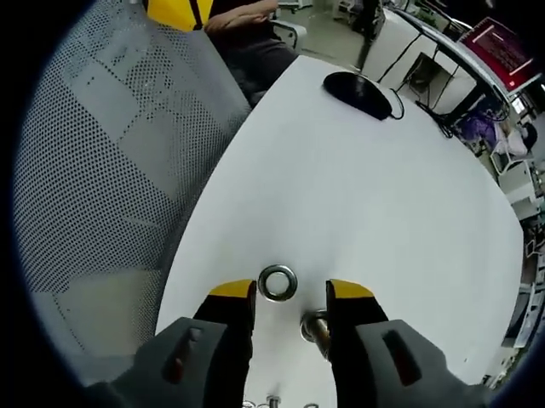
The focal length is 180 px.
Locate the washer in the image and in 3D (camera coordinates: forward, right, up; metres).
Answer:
(278,282), at (0.157, -0.007, -0.075)

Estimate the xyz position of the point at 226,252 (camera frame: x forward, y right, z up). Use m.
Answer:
(0.162, -0.057, -0.048)

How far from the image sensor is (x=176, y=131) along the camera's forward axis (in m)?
0.15

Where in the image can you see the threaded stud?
(317, 328)

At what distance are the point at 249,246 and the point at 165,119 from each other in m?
0.15

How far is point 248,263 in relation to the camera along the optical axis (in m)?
0.16

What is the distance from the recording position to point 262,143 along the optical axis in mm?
199

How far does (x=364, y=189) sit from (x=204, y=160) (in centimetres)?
18.8

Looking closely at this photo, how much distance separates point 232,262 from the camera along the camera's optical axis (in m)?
0.16

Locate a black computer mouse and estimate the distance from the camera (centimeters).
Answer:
[358,93], 21.0 centimeters

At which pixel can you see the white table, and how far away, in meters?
[409,195], 0.193 meters

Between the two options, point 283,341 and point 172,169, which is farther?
point 172,169

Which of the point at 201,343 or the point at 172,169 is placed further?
the point at 172,169

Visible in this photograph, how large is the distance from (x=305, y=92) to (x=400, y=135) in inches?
6.30

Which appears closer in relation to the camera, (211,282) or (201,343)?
(201,343)

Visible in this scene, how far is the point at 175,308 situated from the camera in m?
0.14

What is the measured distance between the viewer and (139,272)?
140mm

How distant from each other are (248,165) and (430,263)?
0.26m

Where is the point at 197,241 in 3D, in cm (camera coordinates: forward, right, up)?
(16.3, -8.8, -4.0)

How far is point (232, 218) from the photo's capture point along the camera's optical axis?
0.17 meters

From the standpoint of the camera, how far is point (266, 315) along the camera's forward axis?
147 mm
